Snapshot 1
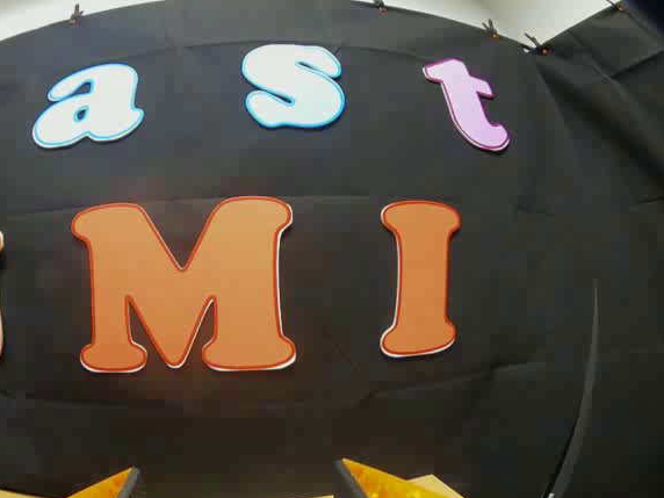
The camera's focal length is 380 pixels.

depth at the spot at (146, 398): 49.7 centimetres
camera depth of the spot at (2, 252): 43.0 centimetres
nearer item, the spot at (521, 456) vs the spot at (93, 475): The spot at (93, 475)
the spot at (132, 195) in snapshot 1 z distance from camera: 50.7 centimetres
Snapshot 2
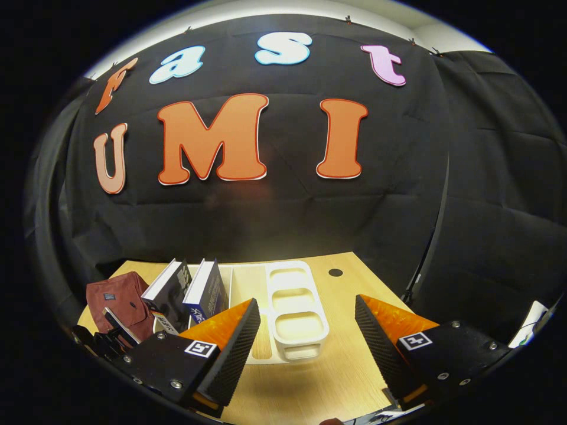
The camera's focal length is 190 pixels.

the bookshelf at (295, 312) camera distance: 30.4 centimetres
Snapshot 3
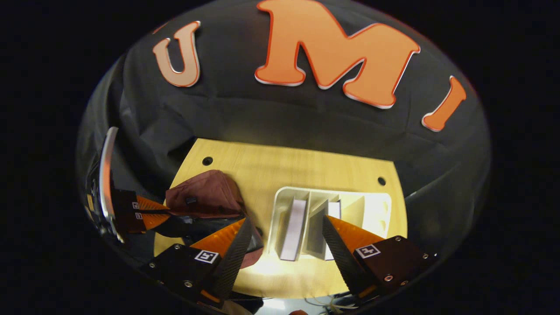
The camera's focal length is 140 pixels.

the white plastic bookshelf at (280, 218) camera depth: 45.6 centimetres
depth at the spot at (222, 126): 50.8 centimetres
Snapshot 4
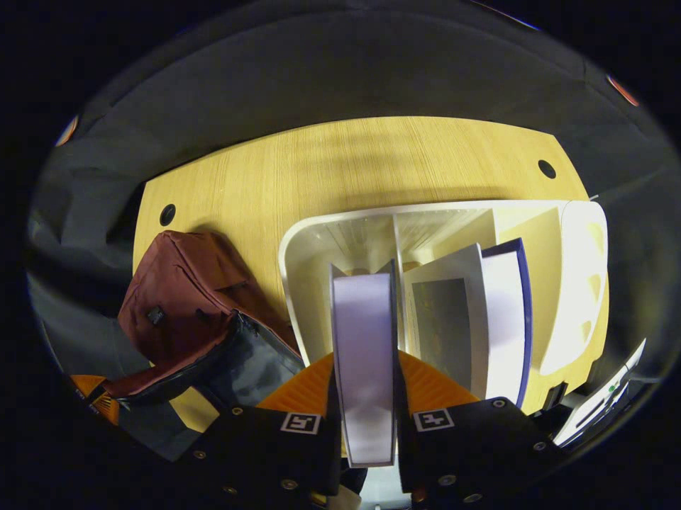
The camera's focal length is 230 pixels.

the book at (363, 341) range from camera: 9.8 centimetres
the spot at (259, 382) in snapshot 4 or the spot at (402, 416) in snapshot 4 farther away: The spot at (259, 382) in snapshot 4
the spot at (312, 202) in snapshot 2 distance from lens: 61.8 centimetres
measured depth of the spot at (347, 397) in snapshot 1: 60.2 centimetres
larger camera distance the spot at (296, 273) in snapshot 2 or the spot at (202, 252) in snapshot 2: The spot at (202, 252) in snapshot 2
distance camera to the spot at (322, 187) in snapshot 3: 53.6 centimetres
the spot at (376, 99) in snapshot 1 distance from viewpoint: 66.5 centimetres
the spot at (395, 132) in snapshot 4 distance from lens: 35.0 centimetres
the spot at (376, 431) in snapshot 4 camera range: 8.5 centimetres
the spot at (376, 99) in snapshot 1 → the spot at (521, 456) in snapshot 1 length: 98.0 centimetres
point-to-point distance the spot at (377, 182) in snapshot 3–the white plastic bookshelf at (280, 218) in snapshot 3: 48.4 centimetres
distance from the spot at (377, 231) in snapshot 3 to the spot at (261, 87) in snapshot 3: 55.9 centimetres
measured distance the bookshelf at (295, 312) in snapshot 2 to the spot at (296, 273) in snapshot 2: 12.0 centimetres
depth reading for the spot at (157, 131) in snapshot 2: 43.8 centimetres
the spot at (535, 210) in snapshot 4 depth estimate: 14.7 centimetres
